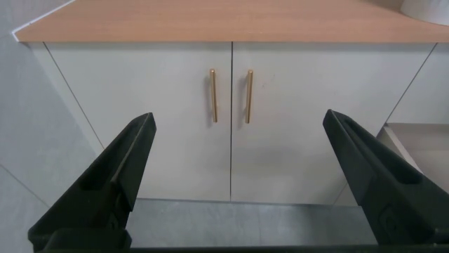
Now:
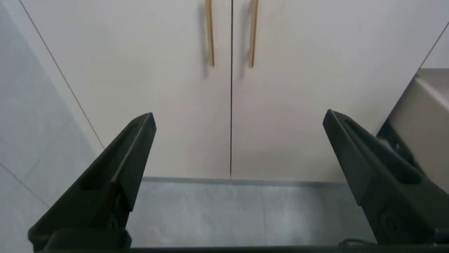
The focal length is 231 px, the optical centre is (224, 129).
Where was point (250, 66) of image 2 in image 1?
[247, 122]
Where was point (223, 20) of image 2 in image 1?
[224, 88]
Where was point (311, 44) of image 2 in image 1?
[297, 104]
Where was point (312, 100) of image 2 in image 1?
[300, 142]
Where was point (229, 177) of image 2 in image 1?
[229, 198]
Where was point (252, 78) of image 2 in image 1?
[249, 127]
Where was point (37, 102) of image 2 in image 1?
[68, 147]
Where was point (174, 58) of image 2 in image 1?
[183, 113]
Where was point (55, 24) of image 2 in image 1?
[86, 89]
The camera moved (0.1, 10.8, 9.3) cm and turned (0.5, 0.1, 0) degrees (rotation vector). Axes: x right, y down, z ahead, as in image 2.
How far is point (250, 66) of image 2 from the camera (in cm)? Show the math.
Same point in image 1: (247, 122)
Lens distortion: small
With the camera's turn undone = (247, 122) rotated by (-0.5, -0.1, 0) degrees = (247, 124)
Parallax in y = 124 - 66 = 58 px
Pixels from centre = 124 - 129 = -5 px
Depth = (focal length · move down - pixels from centre · move ahead) / parallax = (231 · 10.8 - (-5) · 9.3) / 58 = (2494.8 - (-46.5)) / 58 = 2541.3 / 58 = 43.8 cm
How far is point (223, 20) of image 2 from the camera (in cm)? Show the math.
Same point in image 1: (224, 88)
Lens distortion: small
With the camera's turn undone = (224, 88) rotated by (-0.5, -0.1, 0) degrees = (224, 90)
Parallax in y = 90 - 20 = 70 px
Pixels from centre = 90 - 129 = -39 px
Depth = (focal length · move down - pixels from centre · move ahead) / parallax = (231 · 10.8 - (-39) · 9.3) / 70 = (2494.8 - (-362.7)) / 70 = 2857.5 / 70 = 40.8 cm
